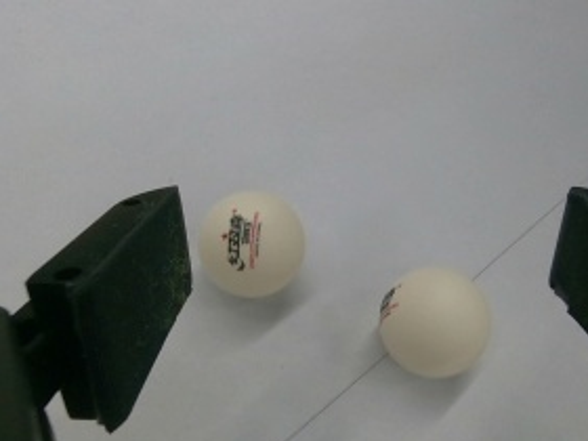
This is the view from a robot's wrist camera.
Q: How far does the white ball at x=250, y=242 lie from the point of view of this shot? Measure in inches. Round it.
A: About 6 inches.
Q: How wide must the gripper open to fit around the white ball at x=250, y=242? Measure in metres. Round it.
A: About 0.04 metres.
